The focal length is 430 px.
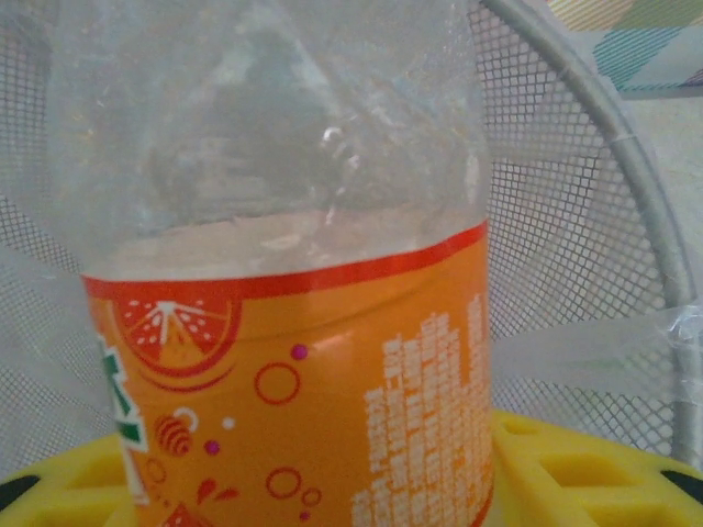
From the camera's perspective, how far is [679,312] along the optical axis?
113 millimetres

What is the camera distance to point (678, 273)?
0.382ft

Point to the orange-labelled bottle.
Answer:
(298,395)

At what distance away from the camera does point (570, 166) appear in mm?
143

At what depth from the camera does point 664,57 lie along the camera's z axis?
1.539 feet

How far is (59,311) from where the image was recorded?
0.756 ft

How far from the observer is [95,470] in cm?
6.6

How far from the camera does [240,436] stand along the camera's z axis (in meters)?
0.048

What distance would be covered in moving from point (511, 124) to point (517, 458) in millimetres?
124

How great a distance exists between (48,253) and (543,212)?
22.7 cm

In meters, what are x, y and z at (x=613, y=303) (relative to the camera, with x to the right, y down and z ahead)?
(0.083, 0.012, 0.132)

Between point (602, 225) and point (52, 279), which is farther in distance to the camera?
point (52, 279)

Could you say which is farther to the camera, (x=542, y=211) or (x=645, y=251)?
(x=542, y=211)

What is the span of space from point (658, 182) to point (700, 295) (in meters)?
0.035

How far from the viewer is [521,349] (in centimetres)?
17.5

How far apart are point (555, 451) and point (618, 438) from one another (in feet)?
0.248

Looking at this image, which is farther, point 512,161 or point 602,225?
point 512,161

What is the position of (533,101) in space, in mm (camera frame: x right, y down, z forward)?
(64, -55, 145)
